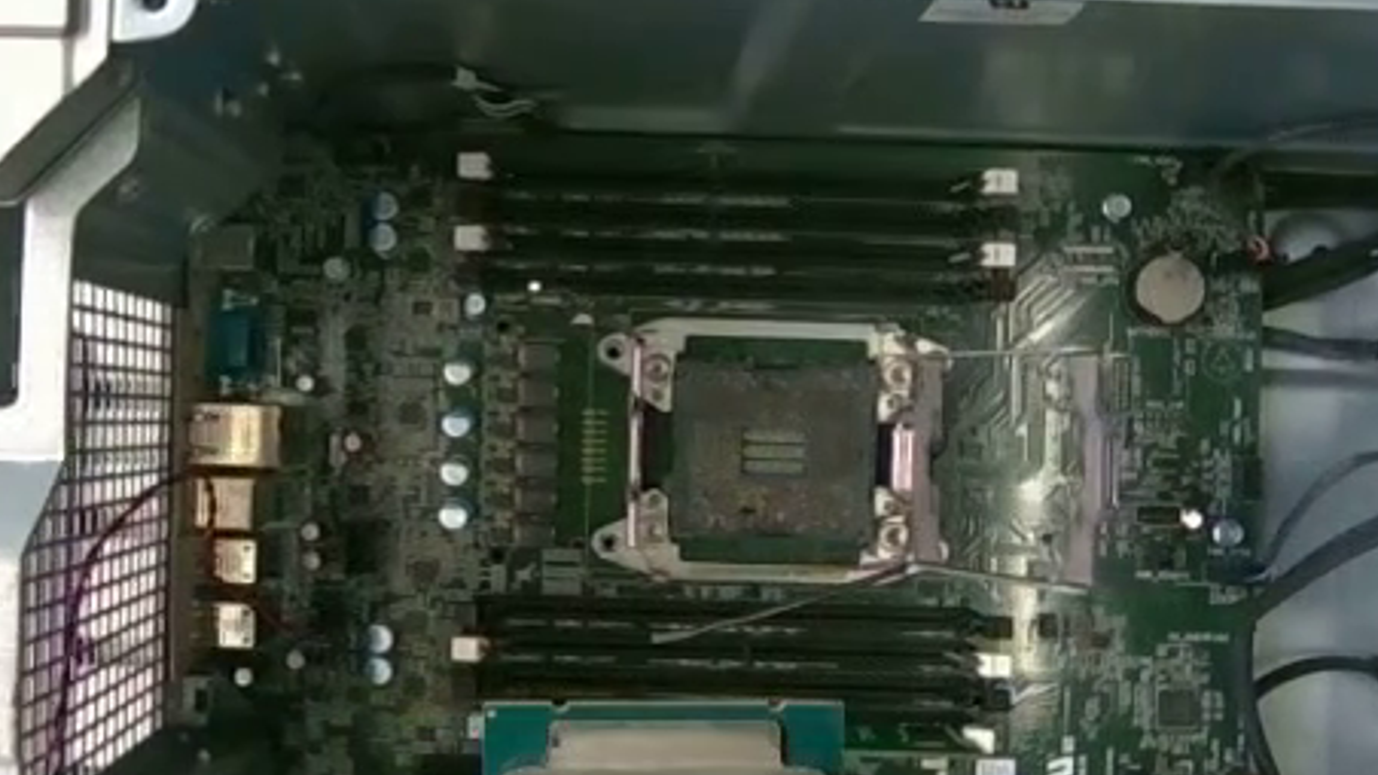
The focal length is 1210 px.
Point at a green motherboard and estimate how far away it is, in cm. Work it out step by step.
Position in the image: (870, 425)
Edges: (203, 535), (1236, 579)
Apparent size = √((1236 - 203)² + (579 - 535)²) = 1034 px
Physical size ≈ 29.9 cm
Depth = focal length × physical size / apparent size = 1210 × 29.9 / 1034 = 35.0 cm
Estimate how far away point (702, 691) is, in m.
0.35
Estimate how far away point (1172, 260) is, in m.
0.35
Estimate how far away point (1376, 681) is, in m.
0.36
